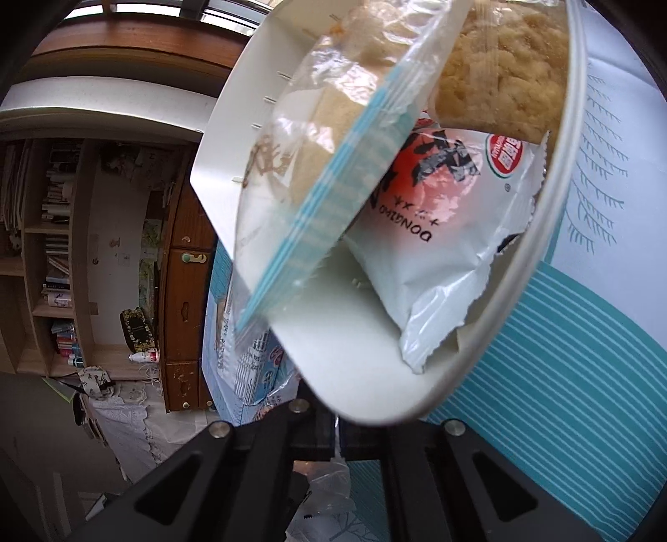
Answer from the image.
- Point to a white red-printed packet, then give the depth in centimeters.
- <438, 234>, 7.0cm
